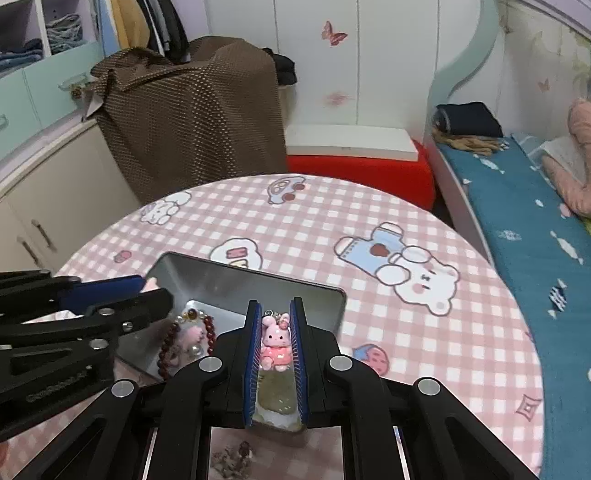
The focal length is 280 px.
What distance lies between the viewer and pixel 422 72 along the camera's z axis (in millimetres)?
1143

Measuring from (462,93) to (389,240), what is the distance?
136.4cm

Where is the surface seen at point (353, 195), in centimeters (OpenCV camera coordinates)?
(7.7, -5.9, 36.7)

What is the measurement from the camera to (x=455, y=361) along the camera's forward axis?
0.193m

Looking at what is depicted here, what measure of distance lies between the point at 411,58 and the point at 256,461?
1.541 metres

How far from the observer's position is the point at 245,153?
0.863 metres

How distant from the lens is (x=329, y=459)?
0.149 meters

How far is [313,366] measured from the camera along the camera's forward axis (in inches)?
3.08

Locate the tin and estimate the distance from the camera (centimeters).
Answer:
[233,279], 20.3 centimeters

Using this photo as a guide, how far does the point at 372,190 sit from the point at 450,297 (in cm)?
18.6

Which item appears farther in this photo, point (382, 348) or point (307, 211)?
point (307, 211)

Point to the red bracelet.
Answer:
(168, 346)

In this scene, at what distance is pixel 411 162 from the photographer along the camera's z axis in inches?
46.06

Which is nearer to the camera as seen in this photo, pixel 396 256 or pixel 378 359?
pixel 378 359

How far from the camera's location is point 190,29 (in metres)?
1.069

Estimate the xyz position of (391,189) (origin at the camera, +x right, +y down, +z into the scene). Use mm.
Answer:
(444, -234, 1245)

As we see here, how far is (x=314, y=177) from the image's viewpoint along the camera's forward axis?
0.405 meters

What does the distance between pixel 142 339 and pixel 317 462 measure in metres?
0.161

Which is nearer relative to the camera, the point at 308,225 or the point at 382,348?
the point at 382,348

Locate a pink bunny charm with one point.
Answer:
[275,344]
